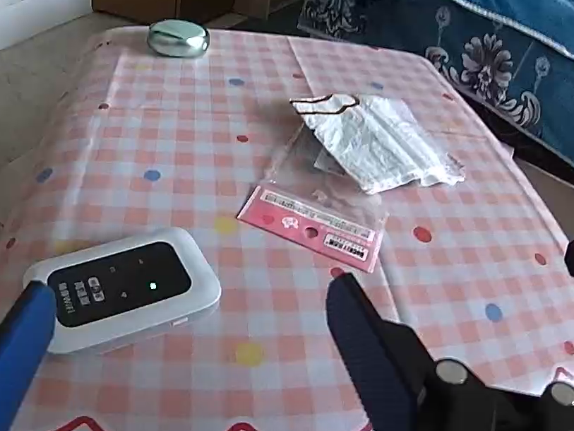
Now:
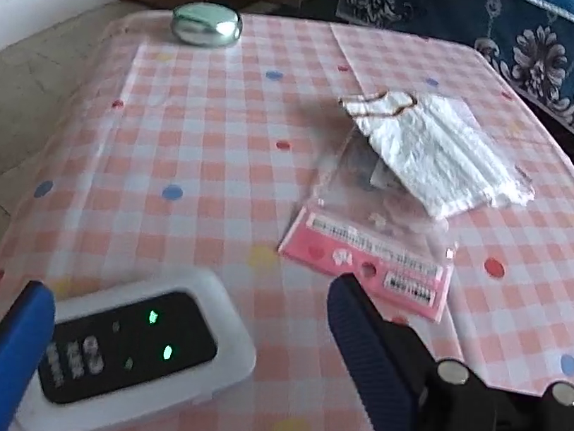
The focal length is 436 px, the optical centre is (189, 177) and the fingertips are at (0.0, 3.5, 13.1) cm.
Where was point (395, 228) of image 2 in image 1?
[335, 201]
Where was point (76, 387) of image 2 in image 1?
[84, 313]
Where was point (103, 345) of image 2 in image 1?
[103, 283]
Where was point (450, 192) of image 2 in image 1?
[382, 173]
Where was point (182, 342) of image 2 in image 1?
[164, 279]
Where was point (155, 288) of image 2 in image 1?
[142, 241]
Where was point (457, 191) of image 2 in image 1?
[388, 172]
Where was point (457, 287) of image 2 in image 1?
[387, 246]
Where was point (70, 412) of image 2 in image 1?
[79, 332]
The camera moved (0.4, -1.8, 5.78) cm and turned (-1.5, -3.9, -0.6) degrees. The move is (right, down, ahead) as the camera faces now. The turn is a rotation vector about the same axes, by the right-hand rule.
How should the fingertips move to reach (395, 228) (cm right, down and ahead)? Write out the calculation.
In image 1: (335, 201)
Lens distortion: too large to triangulate
Depth by eye ≈ 22.6 cm
Right of the camera ≈ 11.7 cm
Down from the camera ≈ 2.9 cm
From the fingertips = (right, down, depth) - fingertips = (11.7, 2.9, 22.6) - (0.0, 3.5, 13.1) = (11.7, -0.6, 9.5) cm
Between the fingers? no
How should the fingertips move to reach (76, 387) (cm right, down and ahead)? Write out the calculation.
In image 1: (84, 313)
Lens distortion: too large to triangulate
Depth by eye ≈ 14.3 cm
Right of the camera ≈ -4.2 cm
Down from the camera ≈ 7.7 cm
From the fingertips = (right, down, depth) - fingertips = (-4.2, 7.7, 14.3) - (0.0, 3.5, 13.1) = (-4.2, 4.2, 1.2) cm
Between the fingers? no
